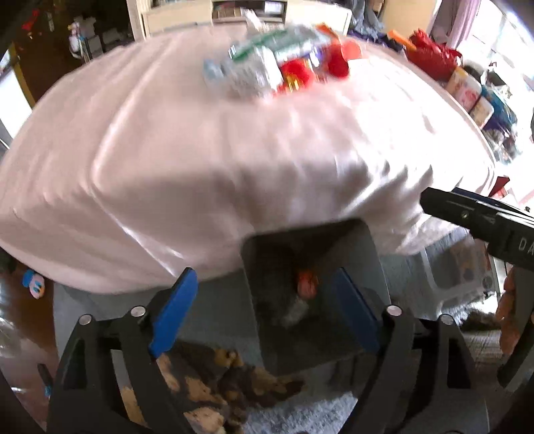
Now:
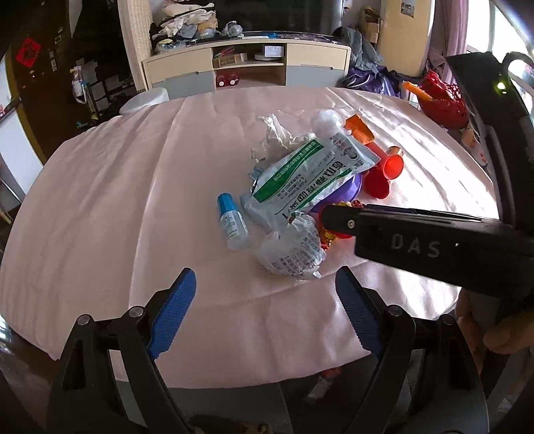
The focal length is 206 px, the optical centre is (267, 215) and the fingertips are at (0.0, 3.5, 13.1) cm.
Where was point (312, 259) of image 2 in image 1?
[266, 69]
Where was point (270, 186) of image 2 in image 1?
[245, 50]
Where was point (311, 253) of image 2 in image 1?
[265, 64]
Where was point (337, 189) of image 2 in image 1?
[299, 55]
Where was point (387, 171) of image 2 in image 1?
[345, 52]
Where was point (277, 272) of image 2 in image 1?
[243, 93]
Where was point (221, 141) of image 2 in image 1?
[213, 45]
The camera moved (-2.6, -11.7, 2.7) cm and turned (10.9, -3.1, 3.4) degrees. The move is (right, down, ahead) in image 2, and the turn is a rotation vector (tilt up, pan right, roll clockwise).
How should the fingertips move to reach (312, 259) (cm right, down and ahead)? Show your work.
Same point in image 1: (266, 69)
Lens distortion: too large to triangulate
Estimated depth ≈ 12.8 cm
Right of the camera = (x − centre x) × depth ÷ focal length = (312 − 267) × 12.8 ÷ 206 = 2.8 cm
Down from the camera = (y − centre y) × depth ÷ focal length = (259 − 215) × 12.8 ÷ 206 = 2.7 cm
From the fingertips = (right, down, depth) − fingertips = (2.8, 2.7, 12.8) − (0.0, 3.5, 13.1) = (2.8, -0.8, -0.3) cm
Is that point where the fingertips would close? maybe
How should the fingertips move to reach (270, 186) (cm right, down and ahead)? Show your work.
Same point in image 1: (245, 50)
Lens distortion: too large to triangulate
Estimated depth ≈ 17.8 cm
Right of the camera = (x − centre x) × depth ÷ focal length = (270 − 267) × 17.8 ÷ 206 = 0.3 cm
Down from the camera = (y − centre y) × depth ÷ focal length = (186 − 215) × 17.8 ÷ 206 = -2.5 cm
From the fingertips = (right, down, depth) − fingertips = (0.3, -2.5, 17.8) − (0.0, 3.5, 13.1) = (0.3, -6.0, 4.7) cm
Is that point where the fingertips would close? no
